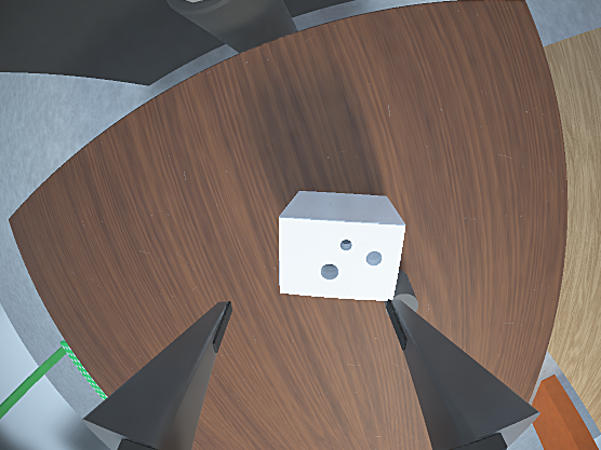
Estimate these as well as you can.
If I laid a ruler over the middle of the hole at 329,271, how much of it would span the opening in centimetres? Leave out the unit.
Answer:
1.1
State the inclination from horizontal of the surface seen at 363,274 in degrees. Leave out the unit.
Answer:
0
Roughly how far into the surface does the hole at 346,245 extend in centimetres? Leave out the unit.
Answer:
1.0
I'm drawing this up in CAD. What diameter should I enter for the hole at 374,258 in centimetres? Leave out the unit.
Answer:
0.9
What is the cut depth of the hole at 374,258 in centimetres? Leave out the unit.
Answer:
0.8
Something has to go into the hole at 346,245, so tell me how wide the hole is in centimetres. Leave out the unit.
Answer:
0.7
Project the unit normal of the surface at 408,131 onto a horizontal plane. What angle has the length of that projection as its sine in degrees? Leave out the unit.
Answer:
0
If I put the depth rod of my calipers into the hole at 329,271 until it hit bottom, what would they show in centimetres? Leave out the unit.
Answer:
1.9
